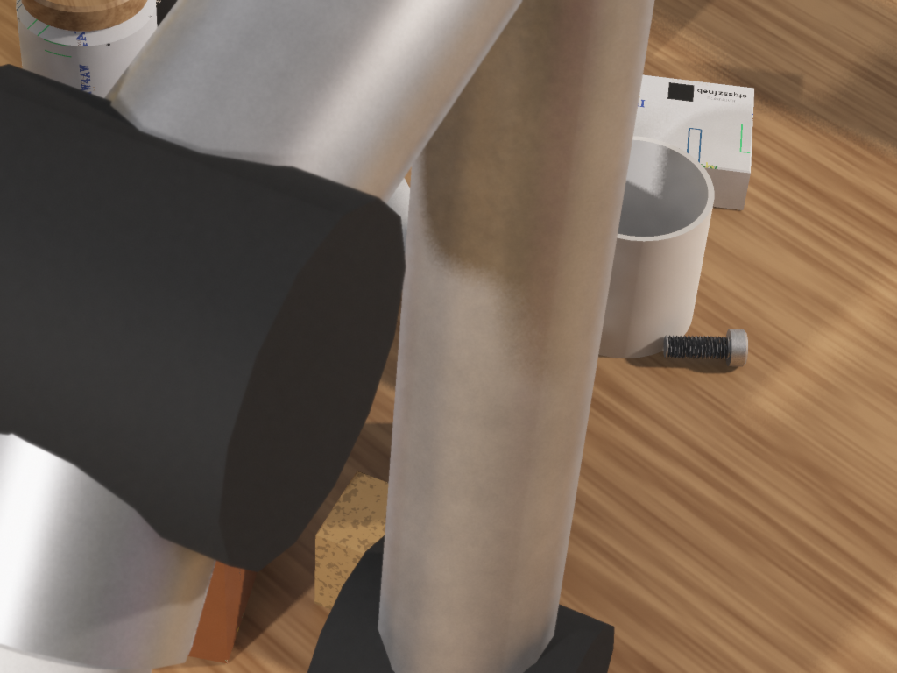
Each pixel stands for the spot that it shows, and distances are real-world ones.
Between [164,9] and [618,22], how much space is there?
2.208ft

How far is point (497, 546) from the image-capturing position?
74.8 cm

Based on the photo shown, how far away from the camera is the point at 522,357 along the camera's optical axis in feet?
2.254

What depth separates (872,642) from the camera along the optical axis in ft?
3.283

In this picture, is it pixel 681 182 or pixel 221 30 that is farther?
pixel 681 182

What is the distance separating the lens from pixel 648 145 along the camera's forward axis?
3.653 ft

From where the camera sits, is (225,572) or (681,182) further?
(681,182)

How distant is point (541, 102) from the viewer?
61.9 centimetres

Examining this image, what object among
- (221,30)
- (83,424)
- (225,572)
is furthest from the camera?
(225,572)

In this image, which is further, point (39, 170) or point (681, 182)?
point (681, 182)

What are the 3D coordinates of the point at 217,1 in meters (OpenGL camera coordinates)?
(-0.051, 0.074, -0.493)

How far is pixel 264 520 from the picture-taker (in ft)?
1.563

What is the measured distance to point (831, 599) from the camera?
3.335 ft

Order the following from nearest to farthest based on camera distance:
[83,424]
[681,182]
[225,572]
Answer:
[83,424]
[225,572]
[681,182]

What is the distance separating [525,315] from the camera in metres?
0.675

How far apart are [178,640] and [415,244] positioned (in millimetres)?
223

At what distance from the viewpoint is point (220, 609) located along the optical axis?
3.106 feet

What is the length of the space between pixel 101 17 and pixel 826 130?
0.422m

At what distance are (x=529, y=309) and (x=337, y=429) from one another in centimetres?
18.1

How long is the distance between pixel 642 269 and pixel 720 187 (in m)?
0.135

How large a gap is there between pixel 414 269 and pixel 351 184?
0.198 meters

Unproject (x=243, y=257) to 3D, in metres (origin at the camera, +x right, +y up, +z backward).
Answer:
(-0.041, 0.016, -0.446)

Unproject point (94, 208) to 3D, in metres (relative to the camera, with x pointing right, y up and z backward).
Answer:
(-0.072, 0.026, -0.454)
